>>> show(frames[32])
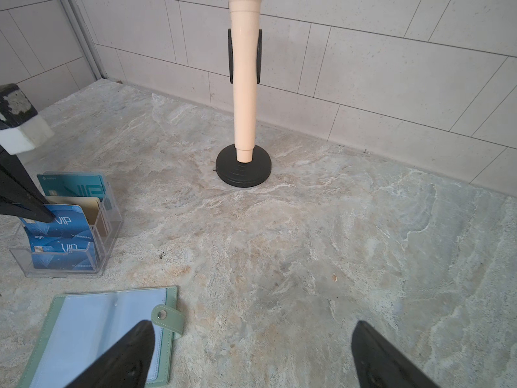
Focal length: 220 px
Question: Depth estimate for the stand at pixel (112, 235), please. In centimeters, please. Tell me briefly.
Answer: Its depth is about 32.1 cm.

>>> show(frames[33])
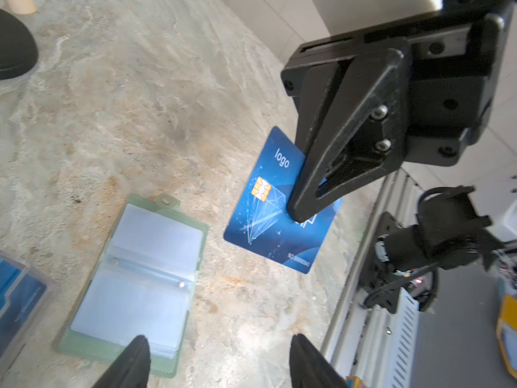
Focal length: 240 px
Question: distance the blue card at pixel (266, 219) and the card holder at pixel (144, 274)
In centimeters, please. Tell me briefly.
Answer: 17.2 cm

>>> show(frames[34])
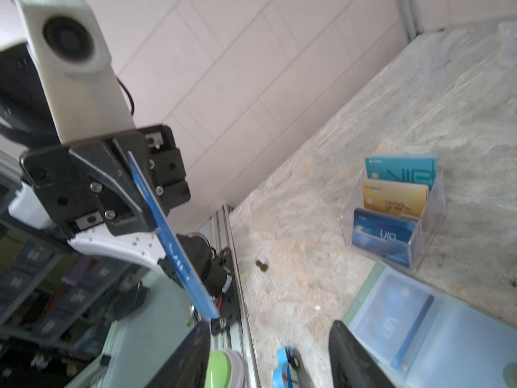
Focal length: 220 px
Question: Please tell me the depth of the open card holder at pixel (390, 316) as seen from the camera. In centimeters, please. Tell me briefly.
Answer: Close to 24.4 cm.

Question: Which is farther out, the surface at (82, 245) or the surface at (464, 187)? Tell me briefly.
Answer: Probably the surface at (82, 245).

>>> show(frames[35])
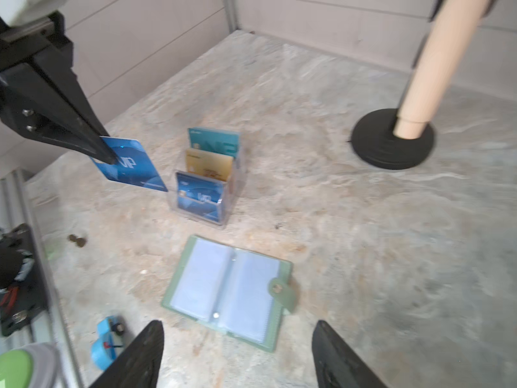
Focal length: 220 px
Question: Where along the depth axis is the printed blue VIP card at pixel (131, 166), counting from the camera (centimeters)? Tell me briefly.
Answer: Its depth is about 18.7 cm.

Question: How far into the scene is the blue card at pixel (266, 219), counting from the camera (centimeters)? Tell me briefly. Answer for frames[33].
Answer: That's 12.3 cm.

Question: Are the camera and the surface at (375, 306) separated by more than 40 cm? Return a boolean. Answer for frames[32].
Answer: false

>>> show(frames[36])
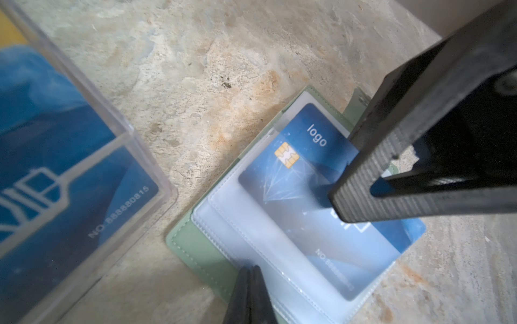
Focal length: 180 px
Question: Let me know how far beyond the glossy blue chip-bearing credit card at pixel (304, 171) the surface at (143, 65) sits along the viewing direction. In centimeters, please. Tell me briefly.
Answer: The surface at (143, 65) is farther by 2.9 cm.

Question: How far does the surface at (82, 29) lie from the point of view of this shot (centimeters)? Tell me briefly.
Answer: Somewhere near 11.3 cm.

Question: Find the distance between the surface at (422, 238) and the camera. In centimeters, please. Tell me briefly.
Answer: The depth is 15.8 cm.

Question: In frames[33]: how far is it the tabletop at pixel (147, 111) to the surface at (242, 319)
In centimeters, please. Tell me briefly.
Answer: That's roughly 30.2 cm.

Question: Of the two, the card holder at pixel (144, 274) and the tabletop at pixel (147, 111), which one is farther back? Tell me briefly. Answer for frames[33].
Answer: The tabletop is farther.

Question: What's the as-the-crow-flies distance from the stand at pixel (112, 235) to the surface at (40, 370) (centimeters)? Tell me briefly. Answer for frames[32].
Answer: About 16.2 cm.

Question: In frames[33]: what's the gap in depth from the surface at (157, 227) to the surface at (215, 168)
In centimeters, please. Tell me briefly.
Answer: Estimated 10.6 cm.

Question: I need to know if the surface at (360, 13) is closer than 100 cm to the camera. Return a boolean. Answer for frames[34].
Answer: true

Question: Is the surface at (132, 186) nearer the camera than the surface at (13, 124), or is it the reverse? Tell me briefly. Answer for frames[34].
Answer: The surface at (132, 186) is nearer.

